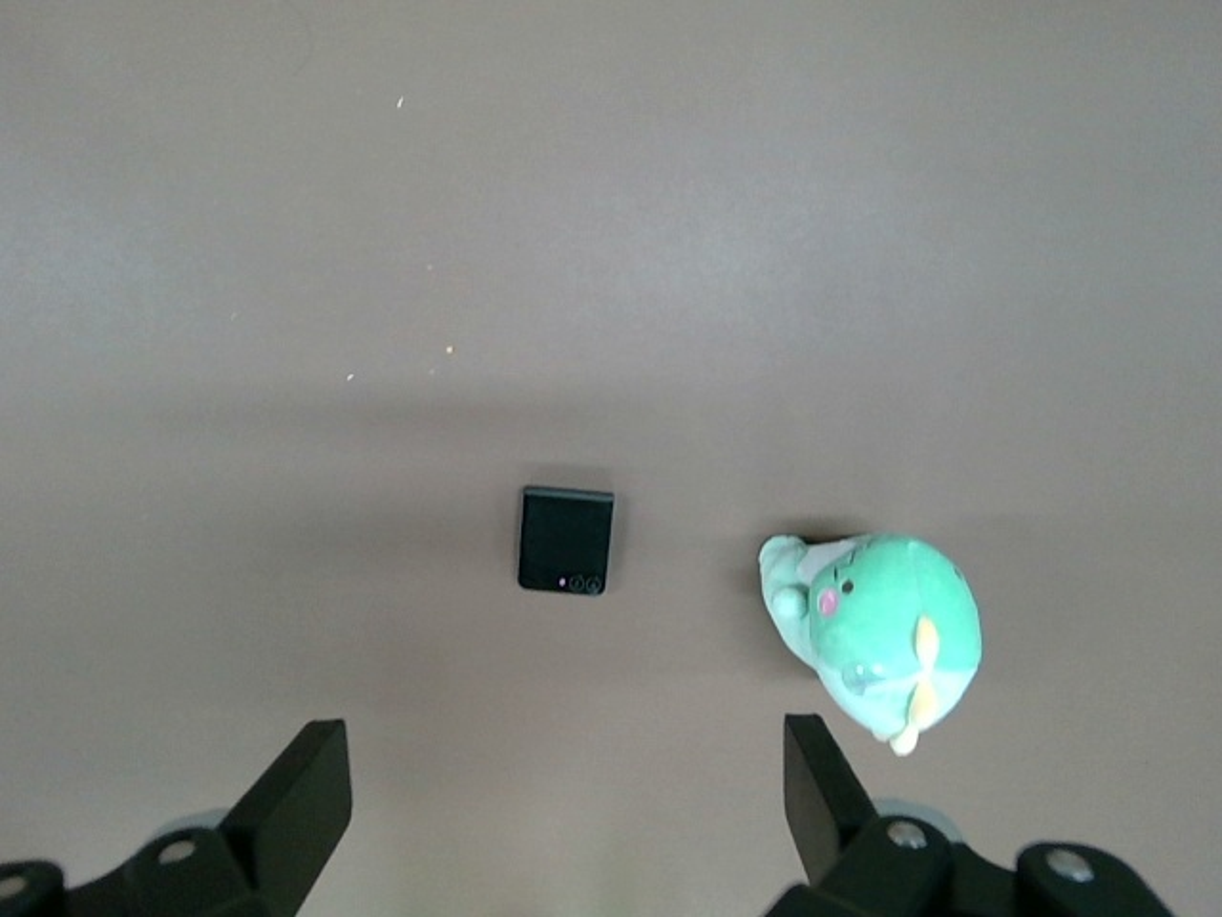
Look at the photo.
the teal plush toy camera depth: 43.1cm
